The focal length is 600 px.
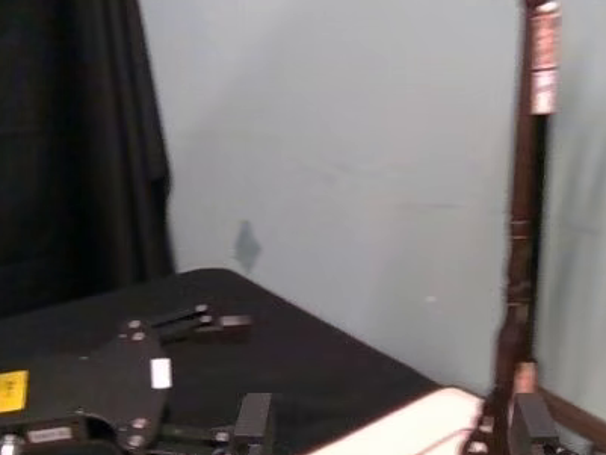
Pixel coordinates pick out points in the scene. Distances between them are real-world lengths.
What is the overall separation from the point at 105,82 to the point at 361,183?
18.66 inches

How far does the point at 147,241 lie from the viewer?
0.950m

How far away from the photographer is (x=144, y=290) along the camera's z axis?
80.8cm

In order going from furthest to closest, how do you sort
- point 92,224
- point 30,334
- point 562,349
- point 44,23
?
1. point 92,224
2. point 44,23
3. point 30,334
4. point 562,349

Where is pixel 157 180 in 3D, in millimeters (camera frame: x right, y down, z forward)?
(-223, -73, 951)

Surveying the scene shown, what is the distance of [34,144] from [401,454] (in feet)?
2.334

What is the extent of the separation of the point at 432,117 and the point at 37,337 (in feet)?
1.646

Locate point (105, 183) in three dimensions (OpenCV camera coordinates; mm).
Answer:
(-291, -65, 916)

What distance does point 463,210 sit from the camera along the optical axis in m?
0.495

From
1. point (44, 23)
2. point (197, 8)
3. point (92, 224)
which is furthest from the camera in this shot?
point (92, 224)

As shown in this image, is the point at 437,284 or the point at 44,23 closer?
the point at 437,284

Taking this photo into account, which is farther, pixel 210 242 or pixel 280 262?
pixel 210 242

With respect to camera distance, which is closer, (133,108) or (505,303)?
(505,303)

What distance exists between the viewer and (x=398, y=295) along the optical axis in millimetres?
583

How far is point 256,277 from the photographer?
0.807 meters

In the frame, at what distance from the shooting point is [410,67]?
51.1 centimetres

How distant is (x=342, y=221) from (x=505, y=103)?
0.786ft

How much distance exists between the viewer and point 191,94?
84.5 cm

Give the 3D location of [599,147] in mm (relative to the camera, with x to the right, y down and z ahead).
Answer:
(199, -54, 381)

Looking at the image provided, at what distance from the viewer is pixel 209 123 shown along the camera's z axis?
81.9cm

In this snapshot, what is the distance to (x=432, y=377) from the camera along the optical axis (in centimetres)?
56.2

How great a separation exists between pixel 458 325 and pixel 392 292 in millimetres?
86

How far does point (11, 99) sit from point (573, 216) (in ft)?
2.560
